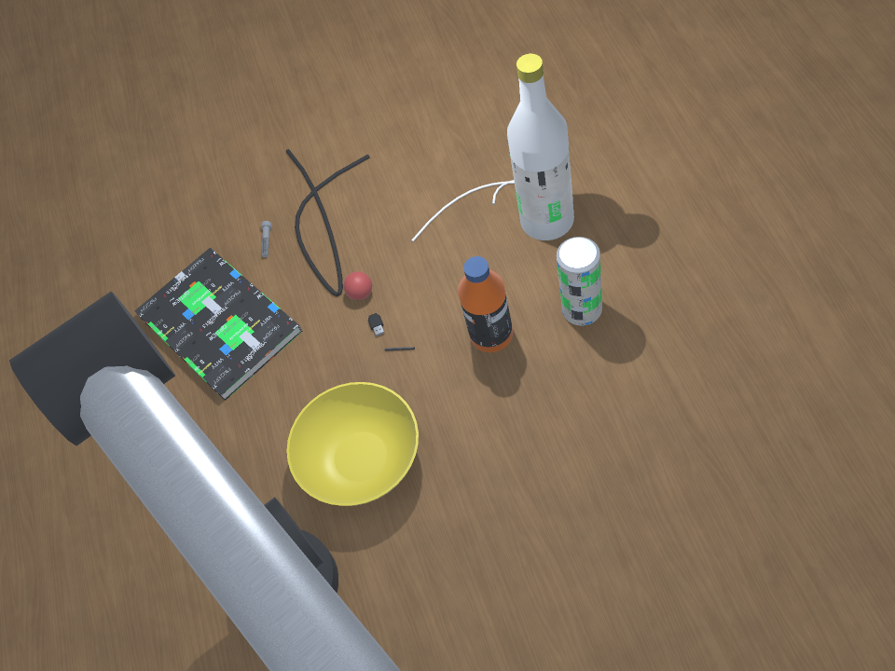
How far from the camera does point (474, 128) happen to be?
1.53m

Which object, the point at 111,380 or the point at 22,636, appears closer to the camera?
the point at 111,380

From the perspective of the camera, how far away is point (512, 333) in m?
1.33

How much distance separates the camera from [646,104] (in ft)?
4.92

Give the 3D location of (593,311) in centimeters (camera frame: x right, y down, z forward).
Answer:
(18.9, -3.1, 129.9)

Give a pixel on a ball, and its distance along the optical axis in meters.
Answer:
[357,285], 1.370 meters

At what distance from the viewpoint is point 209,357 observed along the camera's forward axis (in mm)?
1372

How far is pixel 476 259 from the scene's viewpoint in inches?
47.64

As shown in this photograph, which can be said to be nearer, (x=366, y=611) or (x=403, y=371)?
(x=366, y=611)

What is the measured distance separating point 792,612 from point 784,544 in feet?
0.25

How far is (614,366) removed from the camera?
128.8 cm

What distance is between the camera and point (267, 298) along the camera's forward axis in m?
1.41

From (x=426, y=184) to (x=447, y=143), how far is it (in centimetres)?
8.0

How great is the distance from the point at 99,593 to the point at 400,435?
418 millimetres

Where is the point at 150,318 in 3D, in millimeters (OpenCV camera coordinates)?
(-420, -24, 1421)

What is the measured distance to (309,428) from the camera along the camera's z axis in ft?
4.20

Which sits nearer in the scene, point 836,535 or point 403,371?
point 836,535

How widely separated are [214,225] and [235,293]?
0.15m
